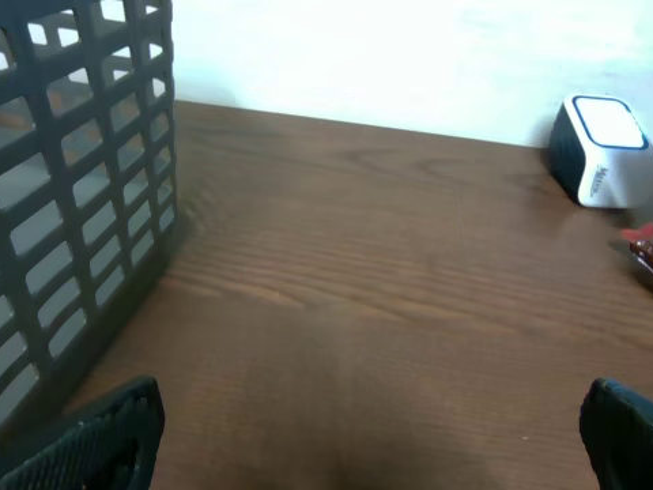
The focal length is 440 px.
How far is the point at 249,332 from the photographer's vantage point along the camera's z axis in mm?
307

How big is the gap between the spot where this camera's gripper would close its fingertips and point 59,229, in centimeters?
17.7

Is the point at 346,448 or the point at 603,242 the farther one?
the point at 603,242

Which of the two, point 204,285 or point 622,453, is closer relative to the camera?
point 622,453

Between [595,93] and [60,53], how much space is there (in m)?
0.57

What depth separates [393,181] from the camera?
48.3 cm

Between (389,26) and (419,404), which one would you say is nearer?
(419,404)

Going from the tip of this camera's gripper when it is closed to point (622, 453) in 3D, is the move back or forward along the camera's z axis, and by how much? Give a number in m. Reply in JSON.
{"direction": "back", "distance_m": 0.019}

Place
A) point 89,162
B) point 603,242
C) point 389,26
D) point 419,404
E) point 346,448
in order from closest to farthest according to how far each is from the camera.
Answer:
point 89,162, point 346,448, point 419,404, point 603,242, point 389,26

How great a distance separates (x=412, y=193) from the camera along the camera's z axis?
0.46m

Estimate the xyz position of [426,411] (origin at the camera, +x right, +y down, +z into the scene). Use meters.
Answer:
(0.061, 0.101, 0.264)

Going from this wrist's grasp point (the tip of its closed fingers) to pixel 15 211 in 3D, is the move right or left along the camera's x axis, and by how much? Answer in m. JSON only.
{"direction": "left", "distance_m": 0.128}

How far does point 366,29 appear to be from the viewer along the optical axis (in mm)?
532

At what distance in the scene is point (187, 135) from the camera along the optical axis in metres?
0.54

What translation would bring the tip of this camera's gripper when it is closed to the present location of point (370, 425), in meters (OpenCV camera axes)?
(0.018, 0.071, 0.161)

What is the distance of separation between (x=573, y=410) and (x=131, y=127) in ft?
1.03

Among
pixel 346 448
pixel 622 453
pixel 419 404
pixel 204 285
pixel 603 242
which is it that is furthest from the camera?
pixel 603 242

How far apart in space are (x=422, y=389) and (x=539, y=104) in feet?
1.45

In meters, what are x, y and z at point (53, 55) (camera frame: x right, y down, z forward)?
(-0.106, -0.074, 0.182)

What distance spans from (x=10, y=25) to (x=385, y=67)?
18.07 inches

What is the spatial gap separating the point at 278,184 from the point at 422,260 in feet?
0.57

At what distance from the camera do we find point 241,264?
364 millimetres

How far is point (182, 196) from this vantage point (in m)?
0.44

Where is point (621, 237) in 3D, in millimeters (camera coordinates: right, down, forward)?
(301, -8, 423)

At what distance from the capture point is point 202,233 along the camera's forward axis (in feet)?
1.29

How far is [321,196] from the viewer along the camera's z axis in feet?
1.48

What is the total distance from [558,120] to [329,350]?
40.3cm
